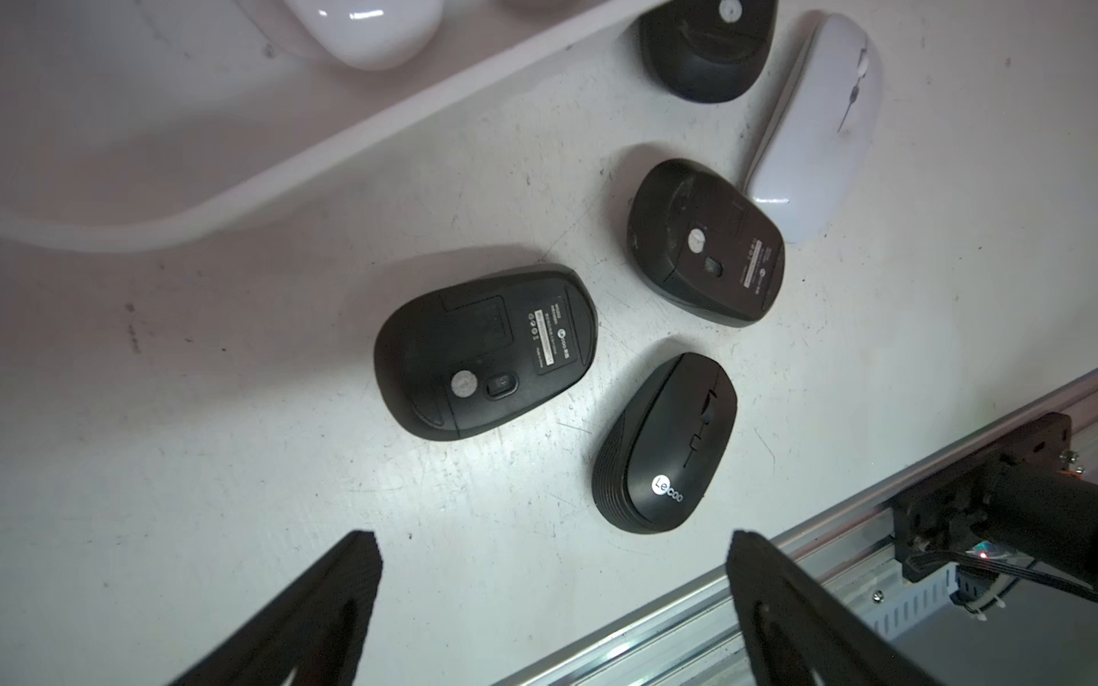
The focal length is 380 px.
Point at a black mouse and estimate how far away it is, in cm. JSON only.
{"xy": [661, 451], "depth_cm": 18.8}
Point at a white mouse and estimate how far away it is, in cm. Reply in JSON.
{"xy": [818, 134], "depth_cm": 20.2}
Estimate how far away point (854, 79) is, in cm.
20.4
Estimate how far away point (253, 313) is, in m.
0.155
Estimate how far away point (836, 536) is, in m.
0.275
